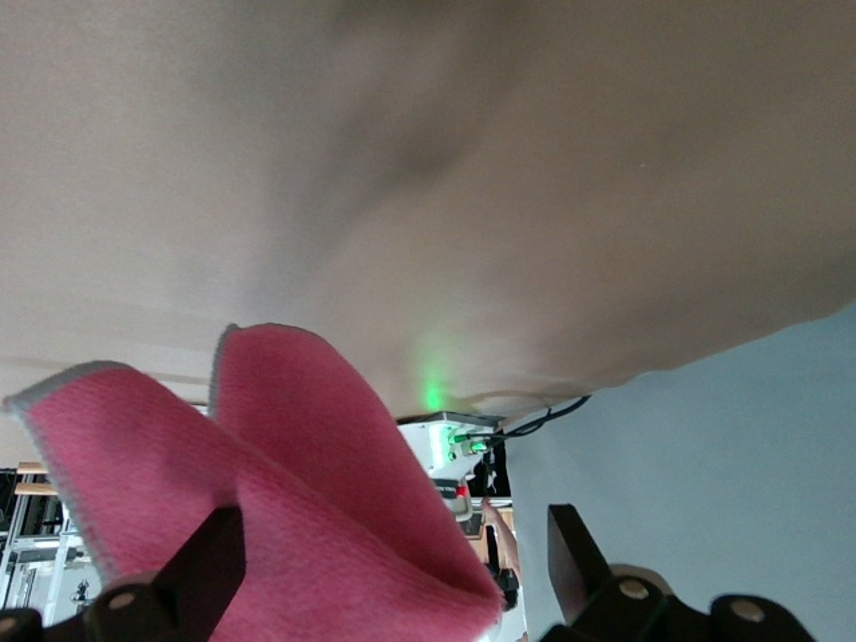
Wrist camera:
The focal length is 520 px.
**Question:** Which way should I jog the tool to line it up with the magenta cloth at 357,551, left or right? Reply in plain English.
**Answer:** To reach the magenta cloth at 357,551, the hand has to go left.

